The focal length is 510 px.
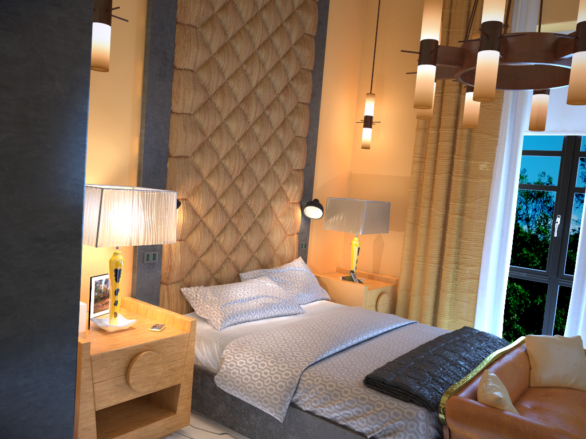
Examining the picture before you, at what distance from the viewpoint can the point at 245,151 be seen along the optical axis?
3.96m

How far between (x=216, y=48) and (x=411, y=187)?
217 cm

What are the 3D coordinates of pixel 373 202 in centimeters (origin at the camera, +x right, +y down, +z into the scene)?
(73, -25, 456)

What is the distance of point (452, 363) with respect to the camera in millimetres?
2850

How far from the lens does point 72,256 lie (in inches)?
67.5

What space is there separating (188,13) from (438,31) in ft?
5.74

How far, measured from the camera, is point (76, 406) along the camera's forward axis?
243 centimetres

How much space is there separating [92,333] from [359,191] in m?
3.24

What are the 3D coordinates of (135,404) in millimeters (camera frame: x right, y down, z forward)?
(-924, 1026, 2983)

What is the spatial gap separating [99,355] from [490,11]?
2.35m

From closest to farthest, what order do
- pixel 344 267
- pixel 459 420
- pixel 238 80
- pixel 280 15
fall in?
1. pixel 459 420
2. pixel 238 80
3. pixel 280 15
4. pixel 344 267

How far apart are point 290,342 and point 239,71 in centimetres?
205

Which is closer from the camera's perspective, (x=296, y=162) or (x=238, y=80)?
(x=238, y=80)

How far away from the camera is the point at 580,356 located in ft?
10.4

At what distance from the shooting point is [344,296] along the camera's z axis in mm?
4589

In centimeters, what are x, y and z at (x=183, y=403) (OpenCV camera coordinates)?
(-63, 101, 294)

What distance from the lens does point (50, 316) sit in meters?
1.68

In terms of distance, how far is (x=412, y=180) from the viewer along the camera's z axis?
4.70m

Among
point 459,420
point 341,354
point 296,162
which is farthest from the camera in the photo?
point 296,162

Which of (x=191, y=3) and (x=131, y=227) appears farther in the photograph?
(x=191, y=3)

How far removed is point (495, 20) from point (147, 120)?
6.98ft

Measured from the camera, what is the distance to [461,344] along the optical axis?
3197 millimetres

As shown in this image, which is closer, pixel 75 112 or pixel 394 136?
pixel 75 112
